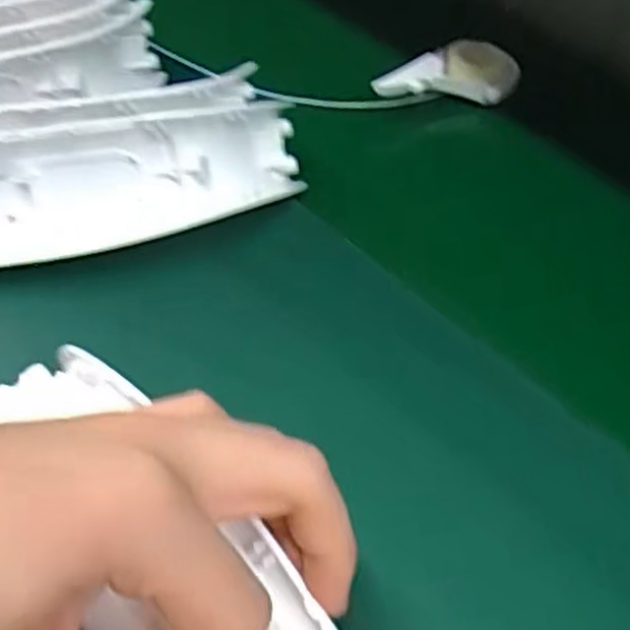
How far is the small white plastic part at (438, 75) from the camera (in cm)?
43.3
